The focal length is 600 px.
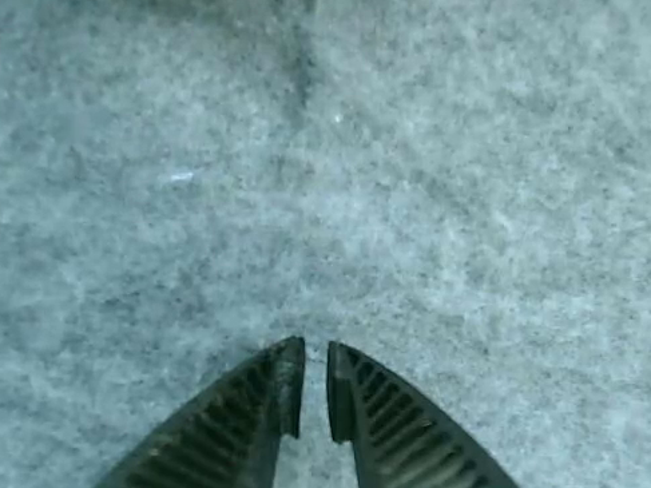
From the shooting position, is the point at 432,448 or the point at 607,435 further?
the point at 607,435

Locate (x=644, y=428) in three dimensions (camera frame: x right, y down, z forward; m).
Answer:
(0.073, 0.042, 0.134)

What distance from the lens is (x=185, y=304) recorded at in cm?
13.3

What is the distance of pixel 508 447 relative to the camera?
5.24 inches

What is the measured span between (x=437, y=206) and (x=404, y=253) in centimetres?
1.4

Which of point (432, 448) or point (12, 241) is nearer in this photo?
point (432, 448)

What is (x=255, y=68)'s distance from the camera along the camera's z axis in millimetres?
140

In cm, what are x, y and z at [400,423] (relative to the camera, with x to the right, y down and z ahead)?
(1.2, 3.0, 9.9)

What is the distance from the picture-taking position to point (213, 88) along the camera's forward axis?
0.140 meters

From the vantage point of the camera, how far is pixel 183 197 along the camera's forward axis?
13.6cm

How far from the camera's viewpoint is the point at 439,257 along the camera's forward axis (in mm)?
136

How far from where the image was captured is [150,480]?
8.8cm

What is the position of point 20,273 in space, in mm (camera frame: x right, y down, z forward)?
(-64, 6, 132)

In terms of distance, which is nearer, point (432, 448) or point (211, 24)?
point (432, 448)

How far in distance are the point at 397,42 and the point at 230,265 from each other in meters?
0.065

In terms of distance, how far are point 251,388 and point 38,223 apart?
6.2 centimetres

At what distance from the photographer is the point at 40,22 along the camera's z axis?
0.461 ft

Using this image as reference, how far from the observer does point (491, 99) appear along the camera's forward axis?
142mm

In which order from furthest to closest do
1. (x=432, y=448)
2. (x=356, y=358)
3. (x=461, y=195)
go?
(x=461, y=195) > (x=356, y=358) > (x=432, y=448)

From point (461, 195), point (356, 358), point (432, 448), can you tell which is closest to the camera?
point (432, 448)

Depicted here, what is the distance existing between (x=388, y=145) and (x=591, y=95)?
2.03 inches

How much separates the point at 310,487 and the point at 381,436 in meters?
0.040
